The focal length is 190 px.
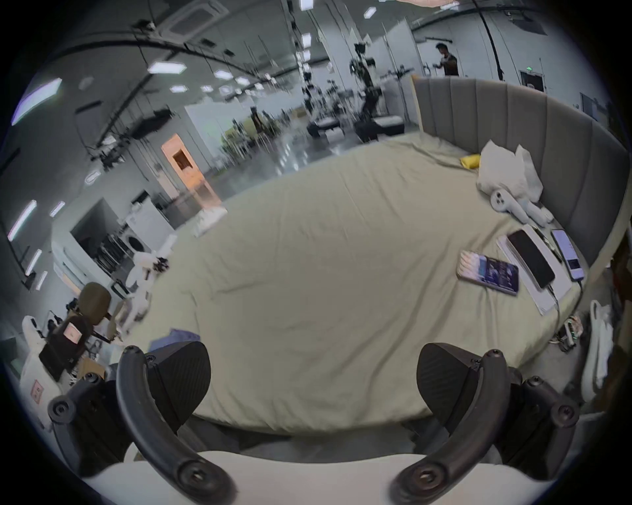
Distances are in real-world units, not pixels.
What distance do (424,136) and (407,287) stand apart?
3.071 ft

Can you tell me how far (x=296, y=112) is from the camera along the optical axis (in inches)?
210.30

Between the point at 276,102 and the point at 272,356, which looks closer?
the point at 272,356

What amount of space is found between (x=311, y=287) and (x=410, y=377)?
27.3cm

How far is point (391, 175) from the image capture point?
0.62 meters

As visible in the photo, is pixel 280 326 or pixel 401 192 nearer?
pixel 280 326

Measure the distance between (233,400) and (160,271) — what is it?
873mm

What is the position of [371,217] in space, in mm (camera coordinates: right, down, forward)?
(153, -98, 501)

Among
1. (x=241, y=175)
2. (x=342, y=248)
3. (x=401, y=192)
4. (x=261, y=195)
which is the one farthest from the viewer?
(x=241, y=175)

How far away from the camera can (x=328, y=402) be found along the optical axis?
24.0 centimetres

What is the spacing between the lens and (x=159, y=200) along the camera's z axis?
5344mm

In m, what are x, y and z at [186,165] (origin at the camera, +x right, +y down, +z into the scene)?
(-4.905, -3.297, 5.441)

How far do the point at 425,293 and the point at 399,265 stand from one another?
85 millimetres

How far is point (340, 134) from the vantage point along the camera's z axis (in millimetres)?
2918

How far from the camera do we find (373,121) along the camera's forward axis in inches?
79.27

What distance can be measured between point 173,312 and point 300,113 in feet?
23.06

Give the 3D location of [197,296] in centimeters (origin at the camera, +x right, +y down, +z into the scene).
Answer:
(-39.6, 14.7, 53.4)

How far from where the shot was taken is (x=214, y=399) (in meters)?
0.28

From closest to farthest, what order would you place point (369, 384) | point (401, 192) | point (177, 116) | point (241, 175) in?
1. point (369, 384)
2. point (401, 192)
3. point (241, 175)
4. point (177, 116)

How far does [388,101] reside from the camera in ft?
9.27

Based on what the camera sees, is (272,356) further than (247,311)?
No

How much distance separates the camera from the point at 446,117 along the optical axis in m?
0.58

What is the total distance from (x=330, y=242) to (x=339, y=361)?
0.30 metres
